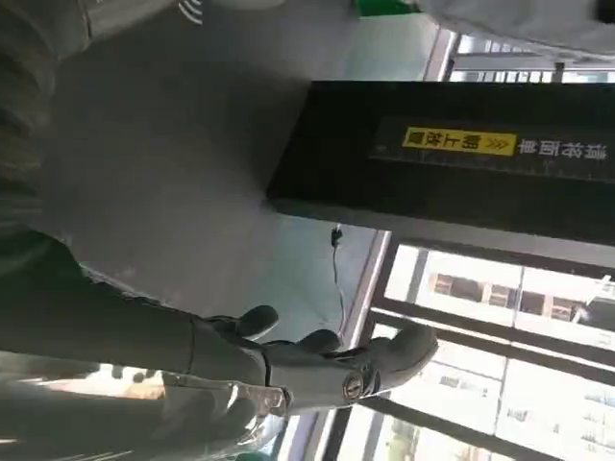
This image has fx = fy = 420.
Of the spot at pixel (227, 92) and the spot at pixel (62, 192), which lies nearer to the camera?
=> spot at pixel (62, 192)
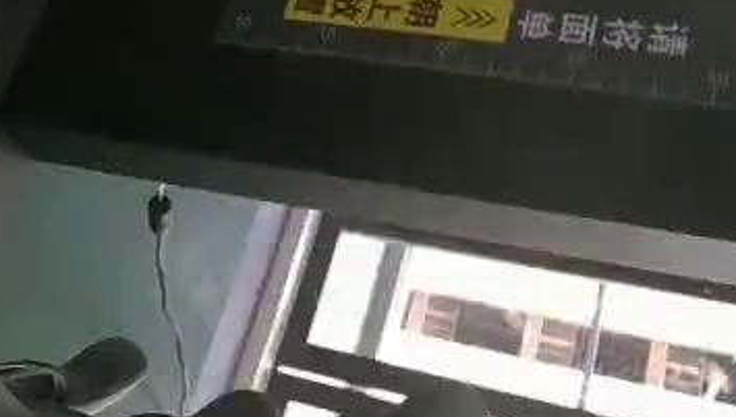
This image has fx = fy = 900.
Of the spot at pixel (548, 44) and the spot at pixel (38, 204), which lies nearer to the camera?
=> spot at pixel (548, 44)
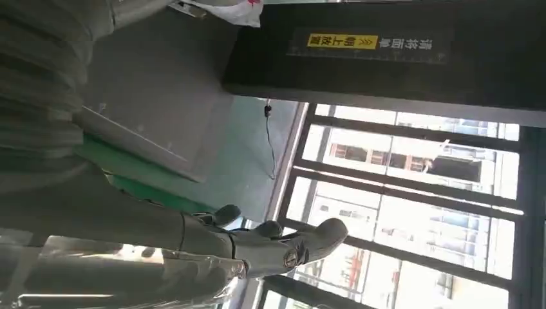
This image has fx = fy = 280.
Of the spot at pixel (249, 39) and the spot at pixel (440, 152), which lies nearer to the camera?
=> spot at pixel (249, 39)
